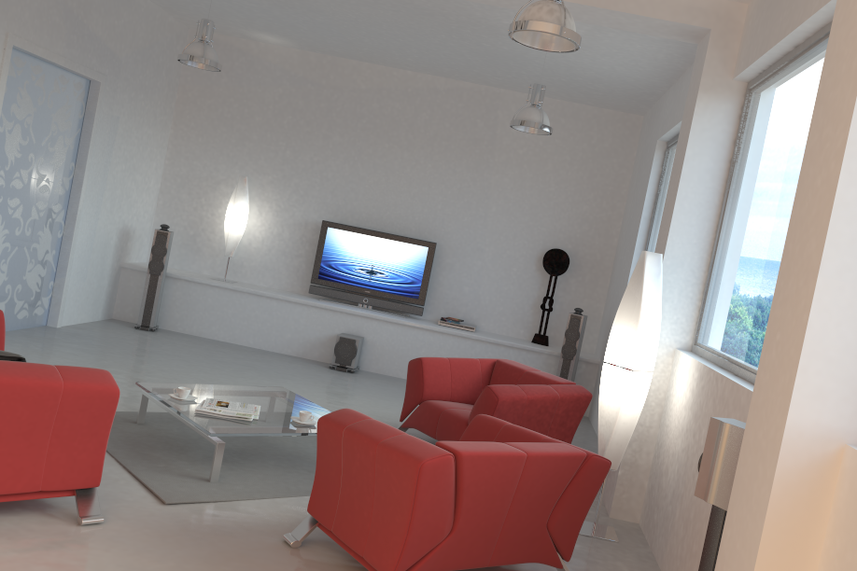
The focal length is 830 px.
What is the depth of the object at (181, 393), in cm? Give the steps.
Edges: (169, 394), (196, 398)
True span: about 16.9 cm
Span in pixels = sqrt((196 - 169)^2 + (398 - 394)^2) = 27 px
Depth = focal length * true span / span in pixels = 830 * 16.9 / 27 = 519.5 cm
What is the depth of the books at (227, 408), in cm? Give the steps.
Edges: (196, 405), (259, 413)
True span: about 39.5 cm
Span in pixels = sqrt((259 - 196)^2 + (413 - 405)^2) = 64 px
Depth = focal length * true span / span in pixels = 830 * 39.5 / 64 = 512.3 cm
